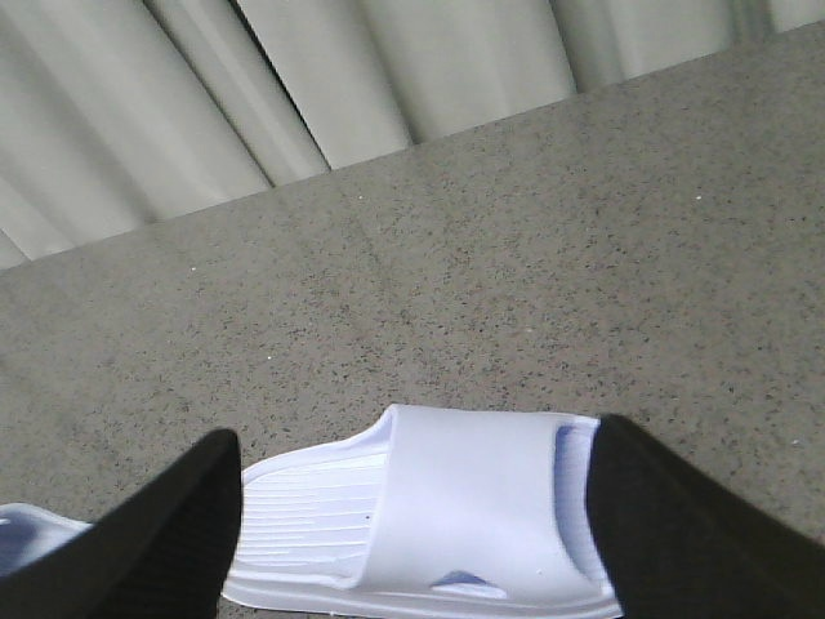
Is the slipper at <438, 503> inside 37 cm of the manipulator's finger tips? Yes.
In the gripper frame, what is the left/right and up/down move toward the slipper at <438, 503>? 1.0 cm to the right, 10.7 cm down.
